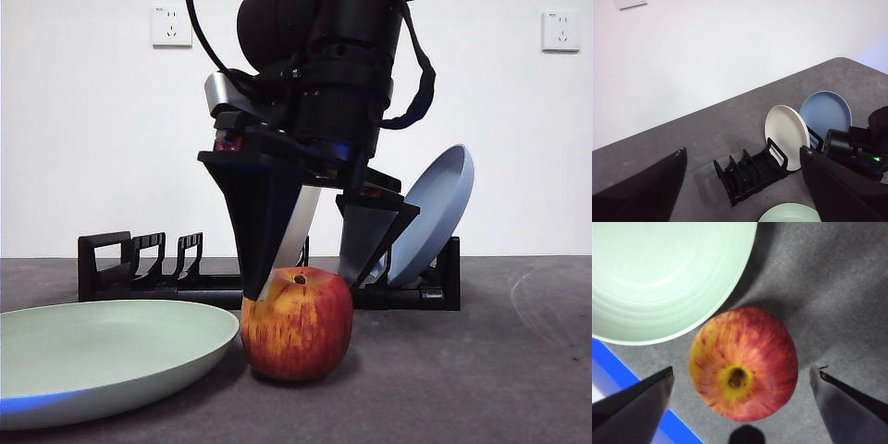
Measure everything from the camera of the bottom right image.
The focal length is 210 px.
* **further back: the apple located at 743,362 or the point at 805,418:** The point at 805,418
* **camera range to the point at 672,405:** 206 millimetres
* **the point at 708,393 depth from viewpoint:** 124 millimetres
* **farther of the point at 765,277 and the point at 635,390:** The point at 765,277
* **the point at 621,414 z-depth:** 81 millimetres
